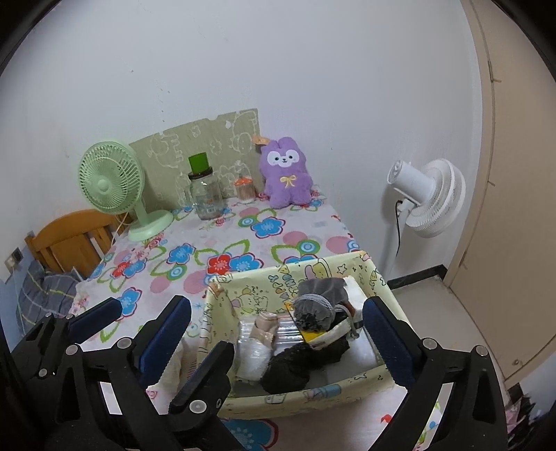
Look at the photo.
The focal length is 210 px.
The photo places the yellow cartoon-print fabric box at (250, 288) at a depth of 10 in.
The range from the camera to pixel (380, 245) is 36 in.
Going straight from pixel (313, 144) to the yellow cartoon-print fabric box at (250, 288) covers 22 in.
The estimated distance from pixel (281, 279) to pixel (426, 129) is 33 in.
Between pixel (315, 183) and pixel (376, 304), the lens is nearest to pixel (376, 304).
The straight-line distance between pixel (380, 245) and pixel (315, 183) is 18 in.
